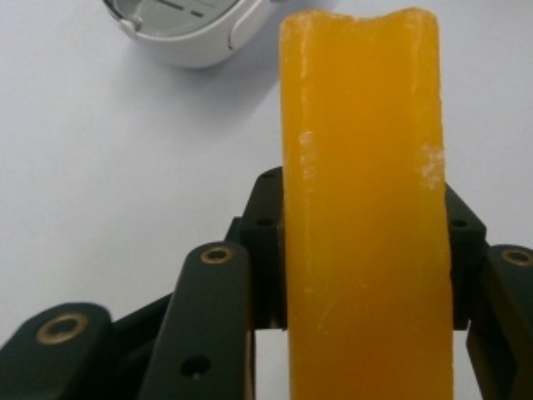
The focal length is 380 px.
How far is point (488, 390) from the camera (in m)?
0.073
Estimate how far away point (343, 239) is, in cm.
7.6
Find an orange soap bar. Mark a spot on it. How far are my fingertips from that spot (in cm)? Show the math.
Where the fingertips would meet: at (338, 191), depth ≈ 10.8 cm
Orange soap bar: at (369, 290), depth ≈ 7.5 cm
Forward = object depth − fingertip depth = 7.5 − 10.8 = -3.3 cm
Right of the fingertips ≈ 0.5 cm
Down from the fingertips ≈ 2.1 cm
Distance = √(forward² + right² + down²) = √((-3.3)² + 0.5² + 2.1²) = 3.9 cm
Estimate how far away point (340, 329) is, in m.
0.075
